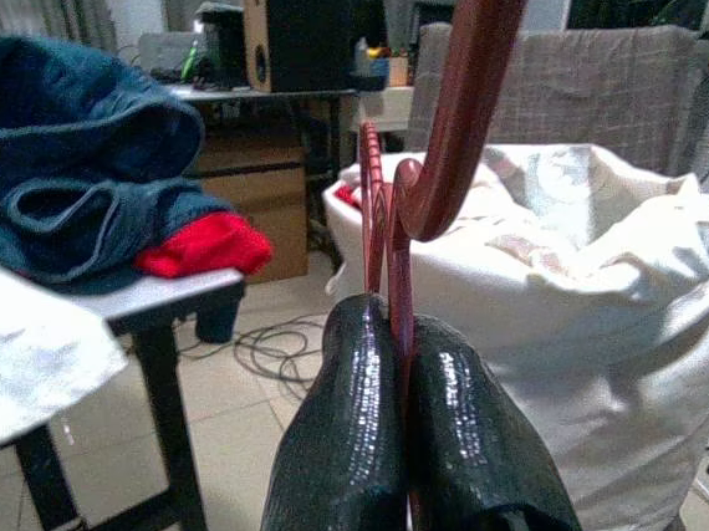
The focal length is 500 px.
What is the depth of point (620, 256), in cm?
33.6
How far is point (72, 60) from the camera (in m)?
0.365
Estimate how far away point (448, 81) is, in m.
0.055
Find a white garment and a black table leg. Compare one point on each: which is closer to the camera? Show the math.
White garment: pixel (586, 267), depth ≈ 34.4 cm
Black table leg: pixel (173, 432), depth ≈ 46.2 cm
Compare the depths: 34.4 < 46.2
Closer to the camera: white garment
